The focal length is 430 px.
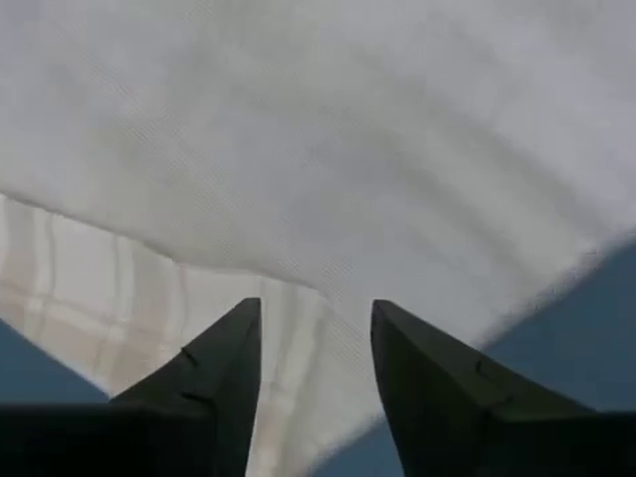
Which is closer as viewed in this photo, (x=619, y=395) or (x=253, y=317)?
(x=253, y=317)

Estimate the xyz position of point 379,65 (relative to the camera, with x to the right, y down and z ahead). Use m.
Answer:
(0.022, -0.063, 0.158)

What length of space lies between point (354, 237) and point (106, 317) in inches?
5.46

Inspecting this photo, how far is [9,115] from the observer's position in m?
0.198

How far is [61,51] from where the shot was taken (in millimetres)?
182

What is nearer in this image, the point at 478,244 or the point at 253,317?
the point at 253,317

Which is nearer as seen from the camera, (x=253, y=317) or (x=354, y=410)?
(x=253, y=317)

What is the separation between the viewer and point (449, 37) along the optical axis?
0.152m

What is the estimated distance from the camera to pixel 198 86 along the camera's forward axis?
0.173 m

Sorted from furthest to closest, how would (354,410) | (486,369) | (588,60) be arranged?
(354,410) → (588,60) → (486,369)

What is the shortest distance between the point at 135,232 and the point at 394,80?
0.133m

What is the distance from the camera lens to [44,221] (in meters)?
0.210

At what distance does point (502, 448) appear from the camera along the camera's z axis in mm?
58

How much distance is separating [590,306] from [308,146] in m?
0.121

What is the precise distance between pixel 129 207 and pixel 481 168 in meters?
0.152

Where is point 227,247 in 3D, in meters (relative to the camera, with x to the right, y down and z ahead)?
(-0.041, 0.004, 0.189)

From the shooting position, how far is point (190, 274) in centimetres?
19.7

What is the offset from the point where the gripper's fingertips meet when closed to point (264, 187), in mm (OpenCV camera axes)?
(-23, -41, 69)

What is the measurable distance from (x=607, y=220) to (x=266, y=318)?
5.35 inches

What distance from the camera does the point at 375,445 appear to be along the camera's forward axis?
20.1 centimetres

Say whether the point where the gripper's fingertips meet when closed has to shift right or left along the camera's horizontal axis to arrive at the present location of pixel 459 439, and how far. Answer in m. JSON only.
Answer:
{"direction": "right", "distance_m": 0.021}

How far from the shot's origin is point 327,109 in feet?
0.543

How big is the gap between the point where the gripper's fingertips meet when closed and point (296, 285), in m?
0.078

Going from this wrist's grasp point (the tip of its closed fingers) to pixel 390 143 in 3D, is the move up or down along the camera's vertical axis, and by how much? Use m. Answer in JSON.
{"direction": "up", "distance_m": 0.055}

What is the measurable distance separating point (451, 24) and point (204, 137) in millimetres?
102

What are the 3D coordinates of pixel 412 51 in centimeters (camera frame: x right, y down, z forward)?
(3.3, -6.6, 15.5)

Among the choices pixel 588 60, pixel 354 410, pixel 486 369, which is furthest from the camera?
pixel 354 410
